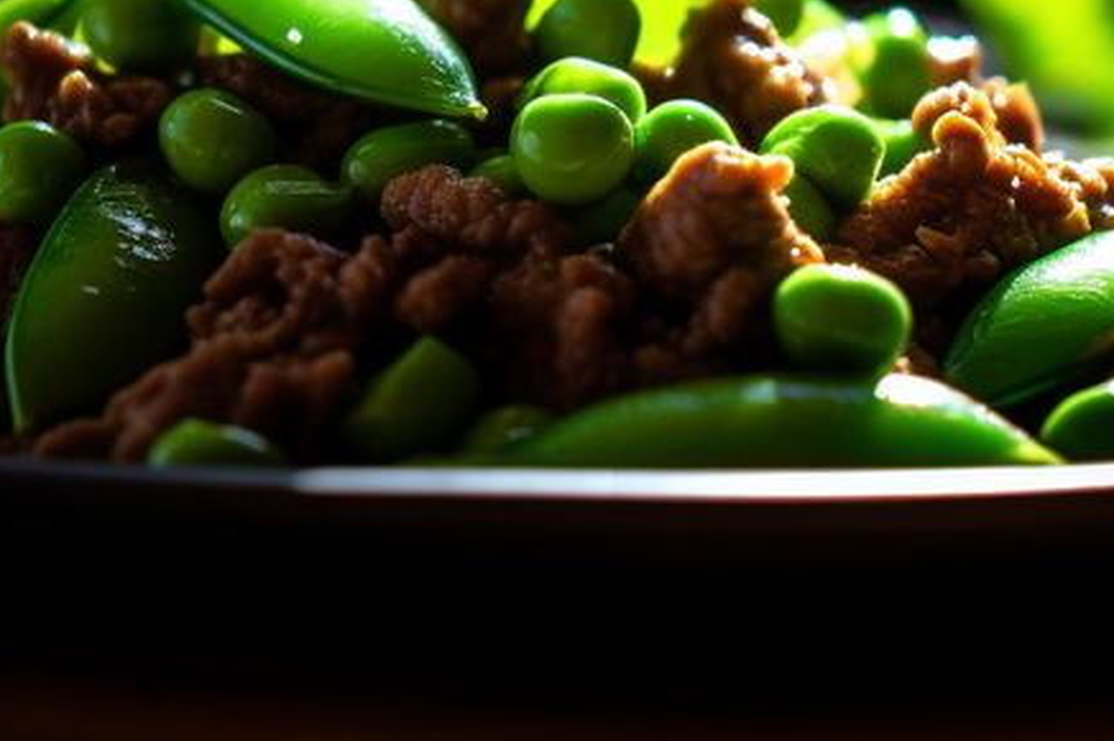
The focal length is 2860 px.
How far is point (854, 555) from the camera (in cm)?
23.7
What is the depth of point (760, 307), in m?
0.271
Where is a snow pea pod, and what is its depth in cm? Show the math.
Pixel: (783, 425)
Edge pixels: (476, 461), (1048, 450)
Size in pixels = √((1048 − 476)² + (461 − 450)²) = 572 px
Real size ≈ 5.2 cm
Depth = focal length × real size / size in pixels = 2860 × 5.2 / 572 = 26.0 cm
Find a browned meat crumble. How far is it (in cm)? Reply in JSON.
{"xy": [979, 203], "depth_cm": 29.7}
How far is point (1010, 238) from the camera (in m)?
0.297
